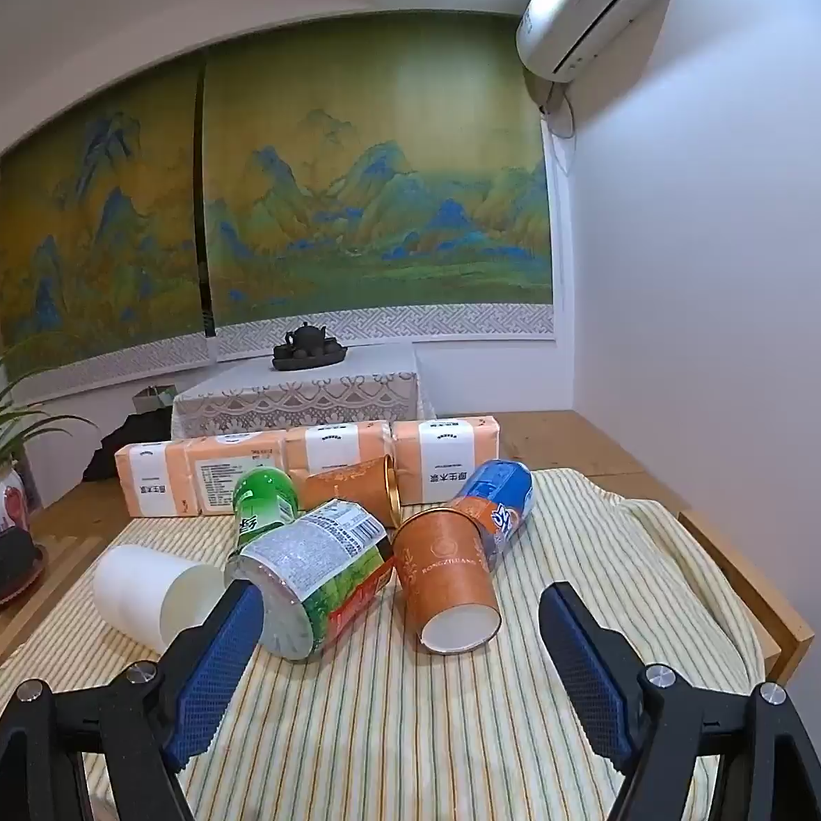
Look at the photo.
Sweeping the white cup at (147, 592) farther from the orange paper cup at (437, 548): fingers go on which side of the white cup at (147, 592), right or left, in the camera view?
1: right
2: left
1
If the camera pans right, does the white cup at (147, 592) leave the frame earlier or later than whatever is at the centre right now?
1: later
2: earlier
2
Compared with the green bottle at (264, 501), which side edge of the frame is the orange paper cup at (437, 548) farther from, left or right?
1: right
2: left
2
